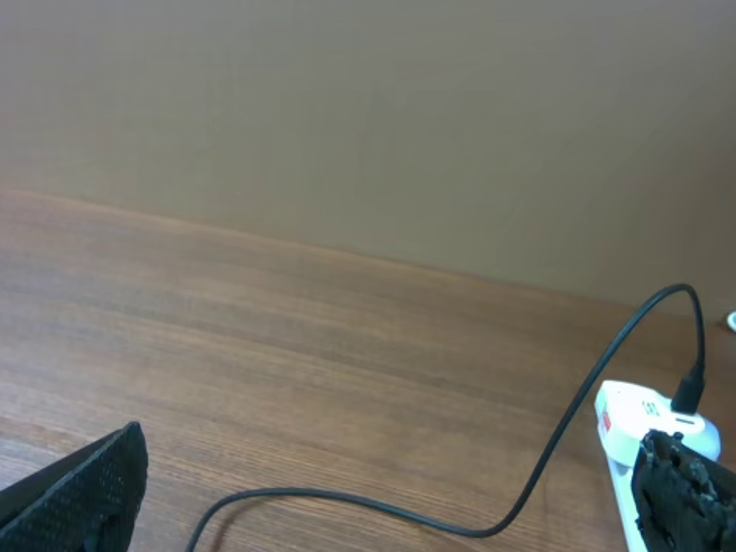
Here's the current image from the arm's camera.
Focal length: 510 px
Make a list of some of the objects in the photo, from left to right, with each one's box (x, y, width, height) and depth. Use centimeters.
- white power strip: [594, 380, 126, 172]; 33.0 cm
- black cable: [671, 285, 35, 130]; 32.7 cm

